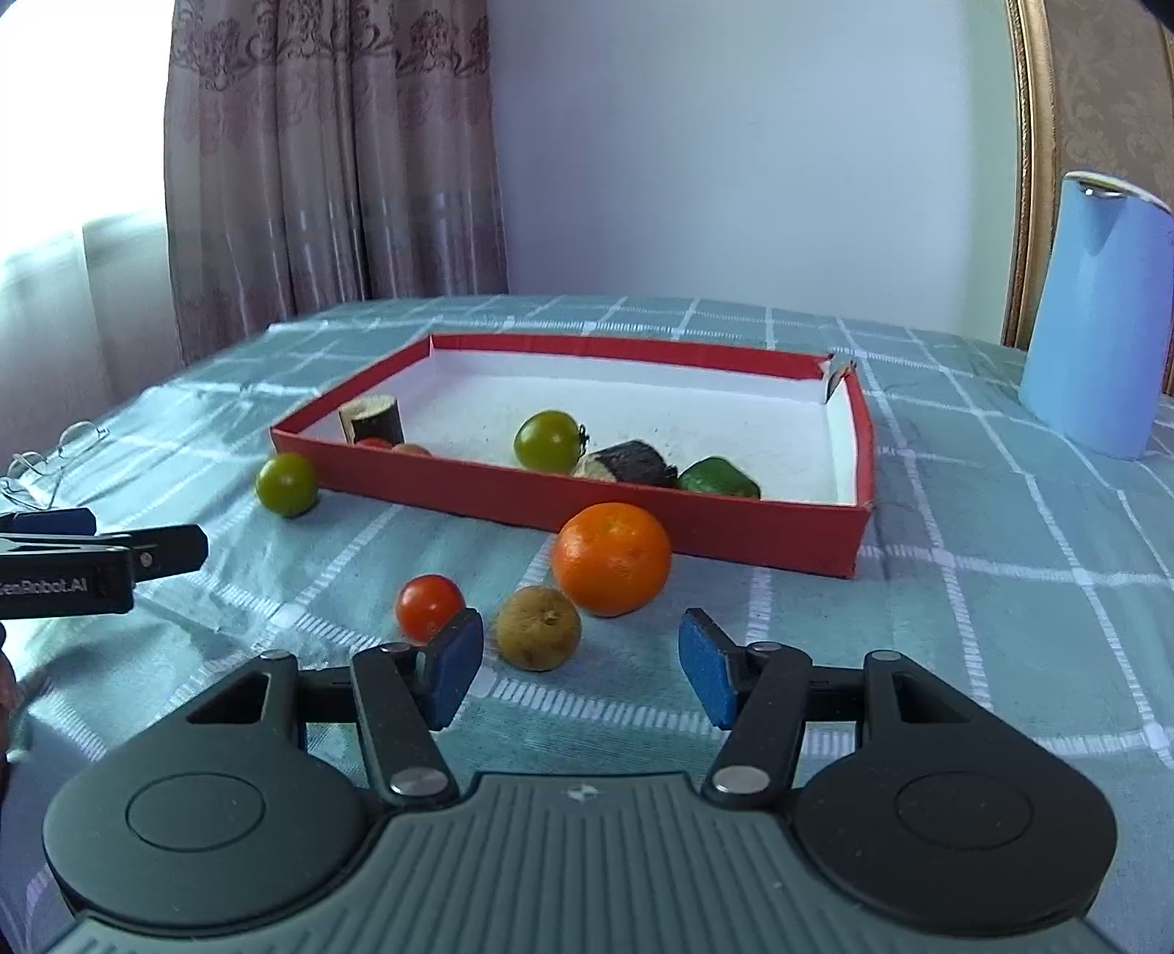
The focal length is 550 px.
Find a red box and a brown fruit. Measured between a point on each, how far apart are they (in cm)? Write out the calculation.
Red box: at (777, 529), depth ≈ 20.7 cm
Brown fruit: at (539, 627), depth ≈ 17.1 cm
Gap in the image plane ≈ 9.5 cm
Depth gap = 20.7 - 17.1 = 3.6 cm
Straight-line distance = √(gap in the image plane² + depth gap²) = √(9.5² + 3.6²) = 10.2 cm
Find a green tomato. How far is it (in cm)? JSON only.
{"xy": [287, 483], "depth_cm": 25.6}
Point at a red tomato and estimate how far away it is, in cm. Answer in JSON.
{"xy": [428, 606], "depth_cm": 18.5}
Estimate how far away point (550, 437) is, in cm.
27.3
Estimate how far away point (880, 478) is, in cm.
27.8
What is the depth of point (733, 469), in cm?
23.2
